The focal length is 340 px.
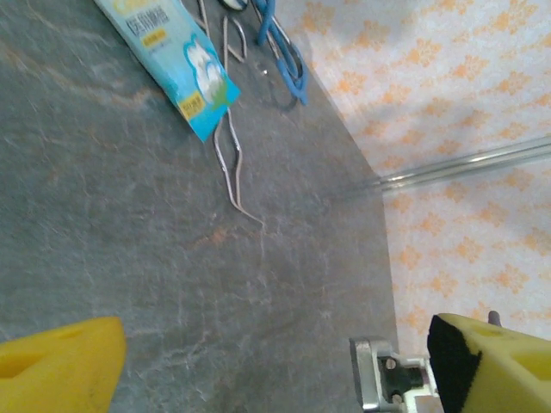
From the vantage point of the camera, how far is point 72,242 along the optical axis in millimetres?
167

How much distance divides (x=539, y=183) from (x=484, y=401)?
0.828 m

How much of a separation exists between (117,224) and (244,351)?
0.463ft

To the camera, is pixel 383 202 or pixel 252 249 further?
pixel 383 202

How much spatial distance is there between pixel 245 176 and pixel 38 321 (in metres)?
0.201

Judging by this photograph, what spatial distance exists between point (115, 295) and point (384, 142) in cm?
69.4

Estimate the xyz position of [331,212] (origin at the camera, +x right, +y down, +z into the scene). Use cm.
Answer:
(8.8, 0.8, 49.3)

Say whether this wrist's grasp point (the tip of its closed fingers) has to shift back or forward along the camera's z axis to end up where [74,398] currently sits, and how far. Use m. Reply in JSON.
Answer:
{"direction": "back", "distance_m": 0.019}

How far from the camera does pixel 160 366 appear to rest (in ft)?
0.642

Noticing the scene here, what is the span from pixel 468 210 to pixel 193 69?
729mm

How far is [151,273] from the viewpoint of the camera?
0.203 m

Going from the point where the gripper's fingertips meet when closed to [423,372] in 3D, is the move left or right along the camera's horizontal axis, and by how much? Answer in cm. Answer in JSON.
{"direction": "right", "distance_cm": 8.7}

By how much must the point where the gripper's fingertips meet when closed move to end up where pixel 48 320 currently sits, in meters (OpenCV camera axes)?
(-0.101, 0.016, 0.057)

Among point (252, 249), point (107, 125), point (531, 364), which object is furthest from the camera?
point (252, 249)

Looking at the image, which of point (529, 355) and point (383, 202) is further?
point (383, 202)

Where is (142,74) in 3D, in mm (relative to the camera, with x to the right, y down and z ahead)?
(-88, -91, 229)

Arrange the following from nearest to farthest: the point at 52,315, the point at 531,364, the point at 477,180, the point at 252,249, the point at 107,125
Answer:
the point at 531,364, the point at 52,315, the point at 107,125, the point at 252,249, the point at 477,180

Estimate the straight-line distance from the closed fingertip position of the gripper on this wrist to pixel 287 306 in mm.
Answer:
246

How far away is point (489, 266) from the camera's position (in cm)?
69.7

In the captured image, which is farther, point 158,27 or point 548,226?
point 548,226

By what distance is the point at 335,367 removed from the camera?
39.6 centimetres

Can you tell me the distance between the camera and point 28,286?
147mm

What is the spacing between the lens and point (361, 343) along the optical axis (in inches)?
8.33

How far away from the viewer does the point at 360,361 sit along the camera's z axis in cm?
20.6

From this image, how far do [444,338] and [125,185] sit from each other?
180mm

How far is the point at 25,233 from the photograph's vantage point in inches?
5.90

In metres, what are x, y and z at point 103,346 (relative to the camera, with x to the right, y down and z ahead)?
(-0.043, 0.036, 0.086)
